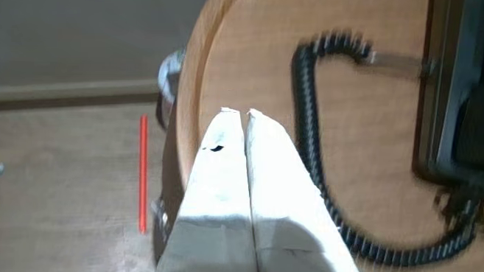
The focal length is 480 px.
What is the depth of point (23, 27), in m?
0.668
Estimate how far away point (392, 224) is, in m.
0.323
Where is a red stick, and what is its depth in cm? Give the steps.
Pixel: (142, 137)
Edge pixels: (142, 115), (142, 233)
Size in the image = 233 - 115 = 118 px
Actual size ~ 23.8 cm
Distance from the camera = focal length * actual size / size in the image = 480 * 23.8 / 118 = 96.8 cm
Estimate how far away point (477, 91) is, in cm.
29.8
